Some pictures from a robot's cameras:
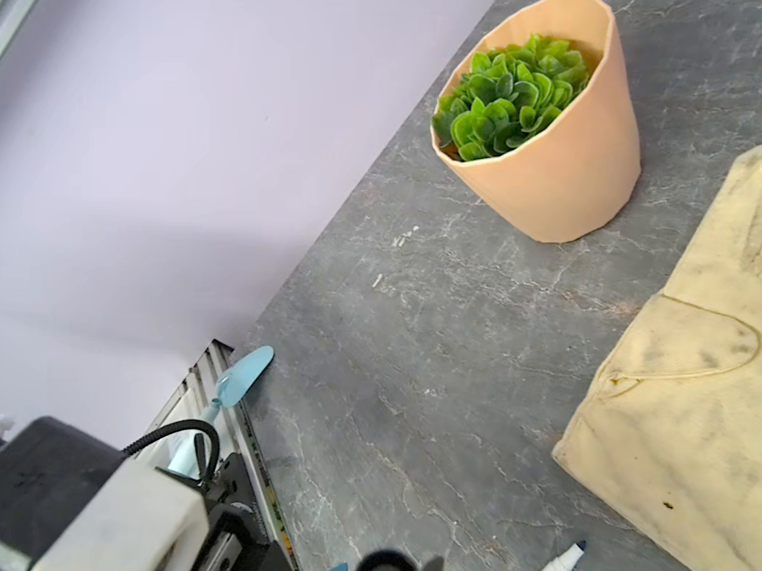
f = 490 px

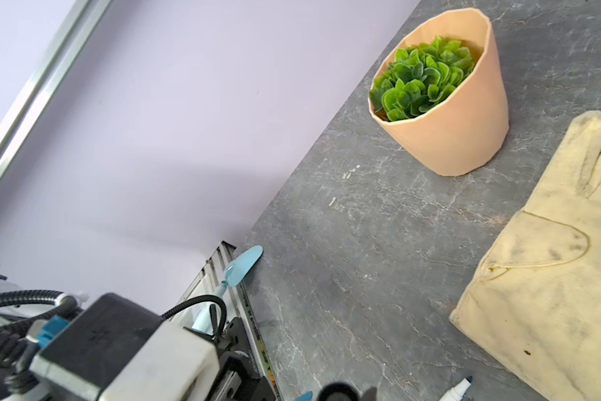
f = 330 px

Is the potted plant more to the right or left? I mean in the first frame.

right

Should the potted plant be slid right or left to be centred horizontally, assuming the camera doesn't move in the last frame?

left

